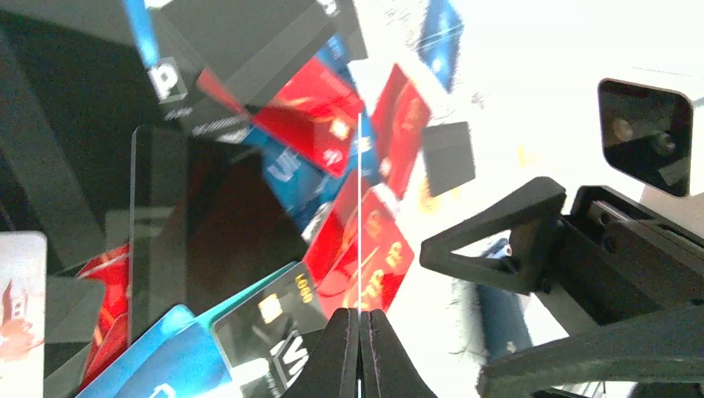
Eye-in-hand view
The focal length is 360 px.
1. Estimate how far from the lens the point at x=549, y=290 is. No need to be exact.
~8 inches.
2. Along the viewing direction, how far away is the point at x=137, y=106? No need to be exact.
~5 inches.
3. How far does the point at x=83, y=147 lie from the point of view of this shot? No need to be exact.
~5 inches.
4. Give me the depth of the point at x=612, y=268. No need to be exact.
~6 inches.
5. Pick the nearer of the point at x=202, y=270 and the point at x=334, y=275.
The point at x=202, y=270.
